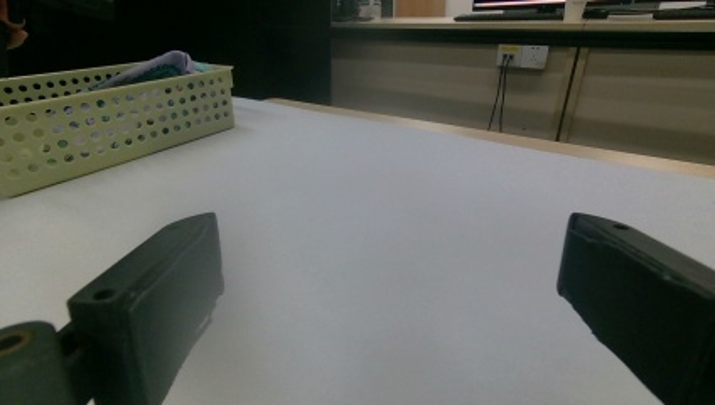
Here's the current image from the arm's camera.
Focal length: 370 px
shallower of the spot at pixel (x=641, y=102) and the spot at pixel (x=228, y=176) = The spot at pixel (x=228, y=176).
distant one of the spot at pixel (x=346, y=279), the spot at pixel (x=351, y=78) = The spot at pixel (x=351, y=78).
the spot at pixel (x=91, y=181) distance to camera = 38 cm.
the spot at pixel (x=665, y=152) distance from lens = 122 cm.
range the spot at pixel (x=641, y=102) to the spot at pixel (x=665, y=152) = 19 cm.
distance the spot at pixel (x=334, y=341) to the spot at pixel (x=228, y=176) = 24 cm.
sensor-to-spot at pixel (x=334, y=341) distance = 19 cm.
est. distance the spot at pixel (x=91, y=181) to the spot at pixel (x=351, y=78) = 147 cm.
